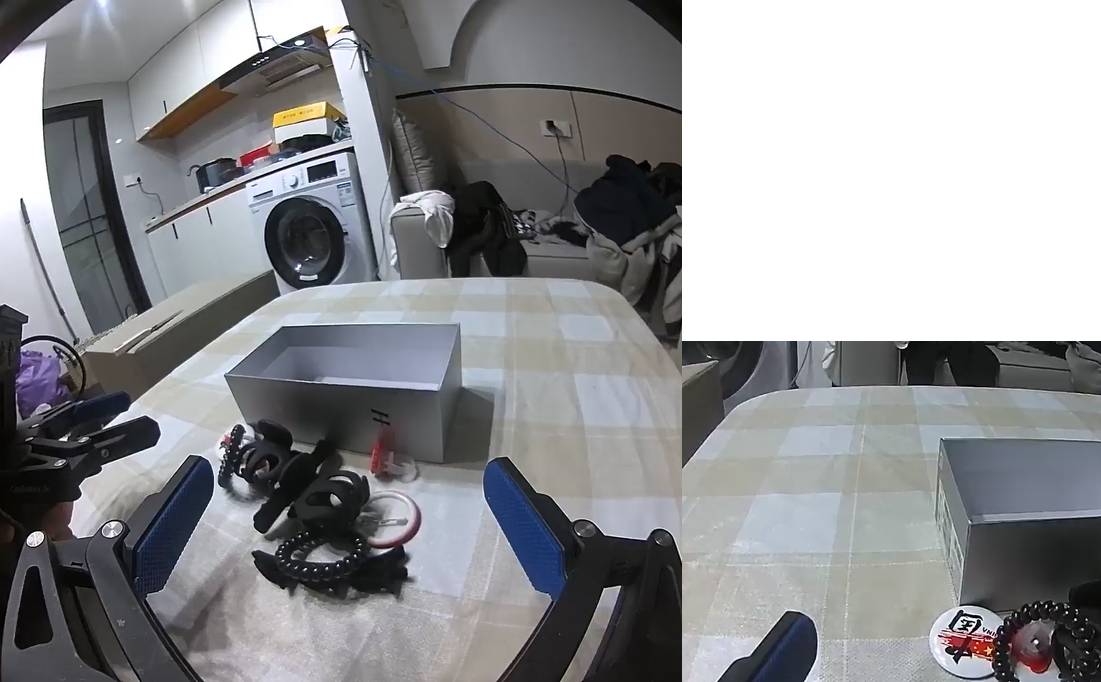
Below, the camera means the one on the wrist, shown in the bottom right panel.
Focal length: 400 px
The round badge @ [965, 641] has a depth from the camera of 193 mm.
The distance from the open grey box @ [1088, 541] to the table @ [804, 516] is 204 mm.
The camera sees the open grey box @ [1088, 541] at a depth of 192 mm.
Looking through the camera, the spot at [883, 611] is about 223 mm away.
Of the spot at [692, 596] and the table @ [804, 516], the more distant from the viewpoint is the table @ [804, 516].
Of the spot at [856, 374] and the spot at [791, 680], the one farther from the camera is the spot at [856, 374].
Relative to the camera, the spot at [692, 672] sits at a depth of 184 mm.
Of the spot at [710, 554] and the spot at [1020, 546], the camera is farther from the spot at [710, 554].
